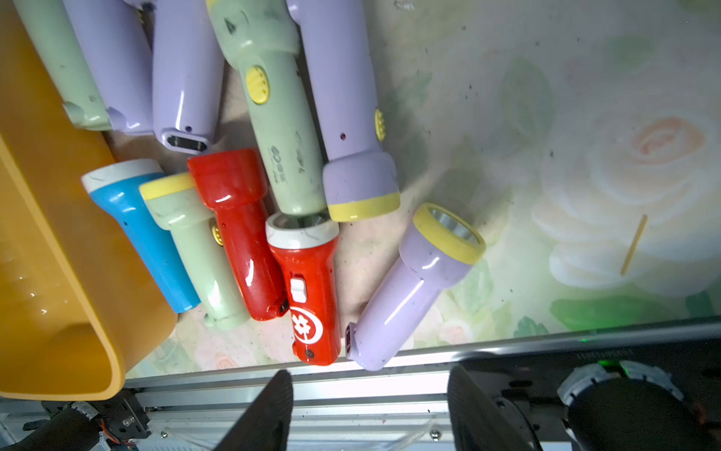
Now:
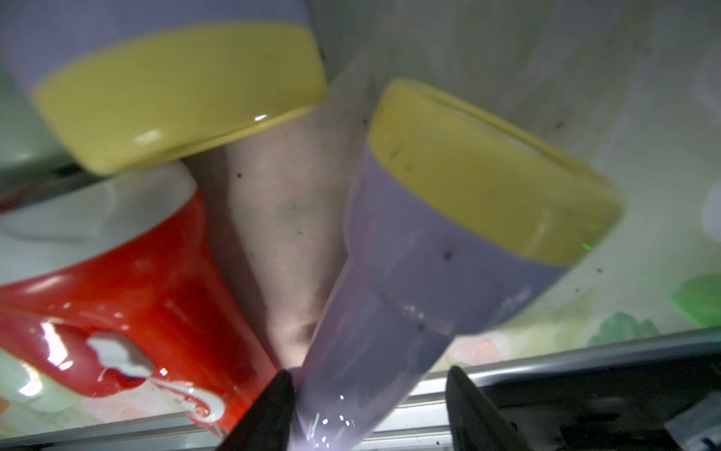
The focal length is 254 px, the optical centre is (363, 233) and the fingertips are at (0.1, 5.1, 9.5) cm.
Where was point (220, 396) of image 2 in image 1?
[322, 327]
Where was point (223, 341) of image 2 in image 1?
[330, 297]
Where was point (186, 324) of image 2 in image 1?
[321, 284]
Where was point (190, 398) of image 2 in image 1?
[310, 322]
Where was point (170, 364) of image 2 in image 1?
[311, 300]
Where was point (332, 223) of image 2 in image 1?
[387, 250]
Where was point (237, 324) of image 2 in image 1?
[334, 292]
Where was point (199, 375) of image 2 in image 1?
[320, 309]
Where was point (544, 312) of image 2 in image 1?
[488, 312]
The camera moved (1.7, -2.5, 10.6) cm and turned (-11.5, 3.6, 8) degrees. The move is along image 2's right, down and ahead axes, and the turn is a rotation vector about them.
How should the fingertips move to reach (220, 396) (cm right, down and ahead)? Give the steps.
Same point in image 1: (322, 327)
Lens distortion: small
Without the rotation = (322, 327) rotated by (11.5, -3.6, -8) degrees = (318, 279)
Disparity in y = 279 - 396 = -117 px
Pixels from centre = 279 - 233 = 46 px
Depth = (focal length * move down - pixels from centre * move ahead) / disparity = (254 * (-2.5) - 46 * 10.6) / (-117) = (-635 - 487.6) / (-117) = -1122.6 / (-117) = 9.6 cm
Right of the camera ≈ -5.4 cm
Down from the camera ≈ 5.7 cm
Offset = (right, down, depth) - fingertips = (-5.4, 5.7, 9.6) - (0.1, 5.1, 9.5) = (-5.5, 0.6, 0.1) cm
Is that point where the fingertips would close? no
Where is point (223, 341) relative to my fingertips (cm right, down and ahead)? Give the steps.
Same point in image 1: (330, 297)
Lens distortion: small
Without the rotation = (330, 297) rotated by (11.5, -3.6, -8) degrees = (320, 250)
Disparity in x = 320 - 223 = 97 px
Pixels from centre = 320 - 363 = -43 px
Depth = (focal length * move right - pixels from centre * move ahead) / disparity = (254 * 1.7 - (-43) * 10.6) / 97 = (431.8 - (-455.8)) / 97 = 887.6 / 97 = 9.2 cm
Right of the camera ≈ -5.1 cm
Down from the camera ≈ 3.6 cm
Offset = (right, down, depth) - fingertips = (-5.1, 3.6, 9.2) - (0.1, 5.1, 9.5) = (-5.2, -1.5, -0.3) cm
Is that point where the fingertips would close? no
